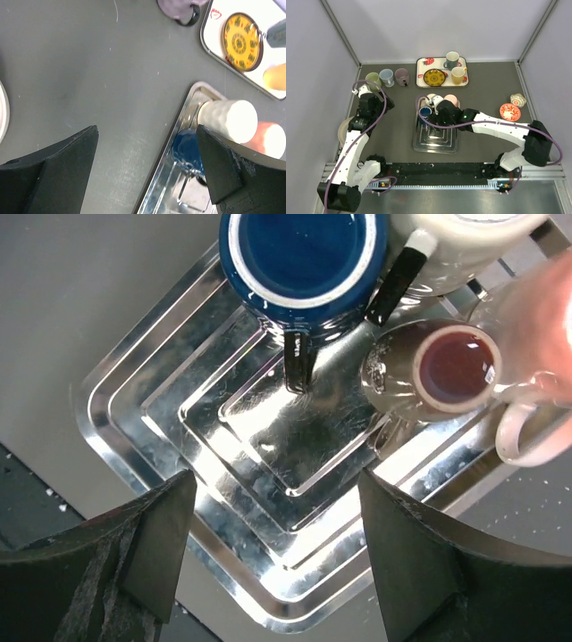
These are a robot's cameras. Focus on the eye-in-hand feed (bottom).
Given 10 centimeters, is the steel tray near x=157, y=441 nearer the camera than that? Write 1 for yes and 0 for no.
0

